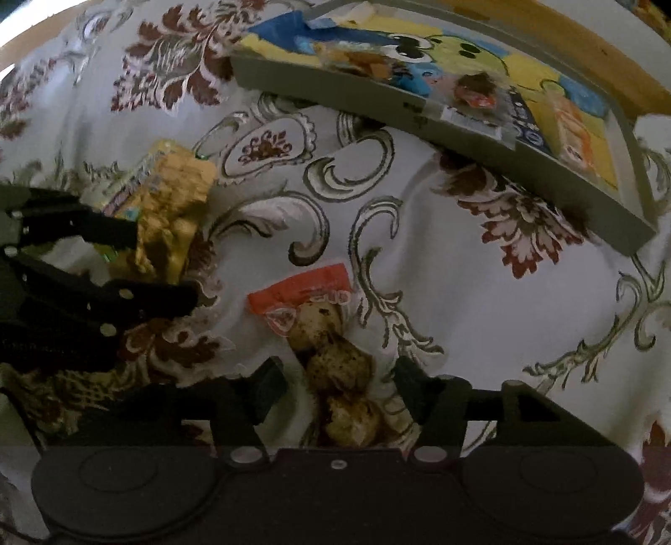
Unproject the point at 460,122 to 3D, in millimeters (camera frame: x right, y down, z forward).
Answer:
(66, -91, 144)

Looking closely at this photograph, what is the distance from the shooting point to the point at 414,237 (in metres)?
0.183

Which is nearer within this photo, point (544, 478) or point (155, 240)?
point (544, 478)

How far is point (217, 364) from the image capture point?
0.160 m

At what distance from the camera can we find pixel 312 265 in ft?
0.600

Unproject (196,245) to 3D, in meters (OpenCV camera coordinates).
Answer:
(-0.092, -0.028, 0.185)

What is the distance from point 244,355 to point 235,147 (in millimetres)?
153

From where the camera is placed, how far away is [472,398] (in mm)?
84

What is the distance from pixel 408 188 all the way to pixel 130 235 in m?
0.178

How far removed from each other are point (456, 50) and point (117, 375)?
1.397ft

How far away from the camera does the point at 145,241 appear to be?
0.158 meters

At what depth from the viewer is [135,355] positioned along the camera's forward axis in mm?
150

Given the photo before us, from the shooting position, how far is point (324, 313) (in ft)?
0.546

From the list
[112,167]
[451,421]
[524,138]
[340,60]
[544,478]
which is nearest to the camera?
[544,478]

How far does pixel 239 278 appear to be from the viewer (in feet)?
0.594

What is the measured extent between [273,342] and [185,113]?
0.228 metres

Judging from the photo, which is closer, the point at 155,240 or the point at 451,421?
the point at 451,421

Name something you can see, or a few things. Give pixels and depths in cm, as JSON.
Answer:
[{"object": "gold pouch", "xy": [172, 218], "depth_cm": 15.8}, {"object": "tray", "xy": [503, 154], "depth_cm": 16.2}]
